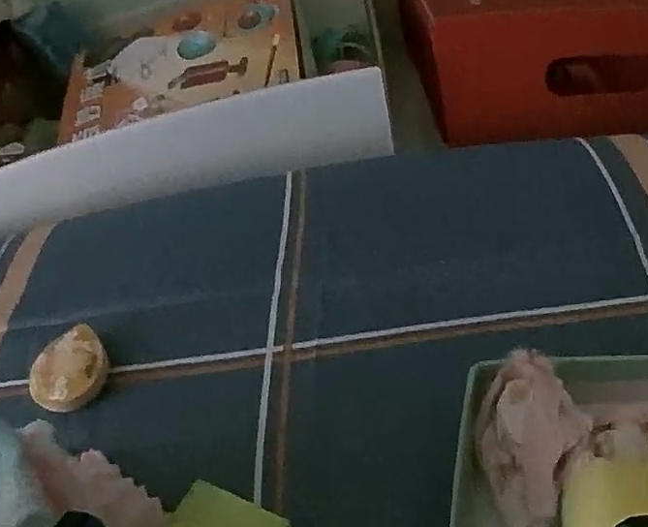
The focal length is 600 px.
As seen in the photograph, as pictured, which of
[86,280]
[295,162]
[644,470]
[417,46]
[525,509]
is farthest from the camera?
[417,46]

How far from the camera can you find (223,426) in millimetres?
270

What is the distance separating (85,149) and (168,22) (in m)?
0.187

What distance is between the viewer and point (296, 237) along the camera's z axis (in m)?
0.352

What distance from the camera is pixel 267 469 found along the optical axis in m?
0.249

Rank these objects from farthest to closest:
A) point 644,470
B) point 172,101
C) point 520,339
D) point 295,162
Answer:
point 172,101
point 295,162
point 520,339
point 644,470

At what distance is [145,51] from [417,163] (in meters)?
0.304

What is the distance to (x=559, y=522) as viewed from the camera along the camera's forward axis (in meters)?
0.169

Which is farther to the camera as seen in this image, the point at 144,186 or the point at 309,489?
the point at 144,186

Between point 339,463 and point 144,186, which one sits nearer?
point 339,463

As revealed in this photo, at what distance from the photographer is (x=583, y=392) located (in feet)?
0.740

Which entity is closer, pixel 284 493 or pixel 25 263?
pixel 284 493

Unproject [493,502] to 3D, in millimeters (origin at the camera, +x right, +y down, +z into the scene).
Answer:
(65, 91, 210)

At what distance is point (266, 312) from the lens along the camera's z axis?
315mm

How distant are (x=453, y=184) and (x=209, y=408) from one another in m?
0.196

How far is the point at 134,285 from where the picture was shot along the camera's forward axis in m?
0.356

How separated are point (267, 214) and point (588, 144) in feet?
0.709

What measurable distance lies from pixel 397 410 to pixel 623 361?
100mm

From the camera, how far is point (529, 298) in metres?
0.284

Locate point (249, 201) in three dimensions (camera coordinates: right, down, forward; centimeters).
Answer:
(-4.9, -4.1, 38.8)

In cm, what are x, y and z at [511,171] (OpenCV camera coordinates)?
(11.6, -5.9, 35.9)

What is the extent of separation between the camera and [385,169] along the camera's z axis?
15.09 inches

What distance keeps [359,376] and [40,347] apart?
0.202m
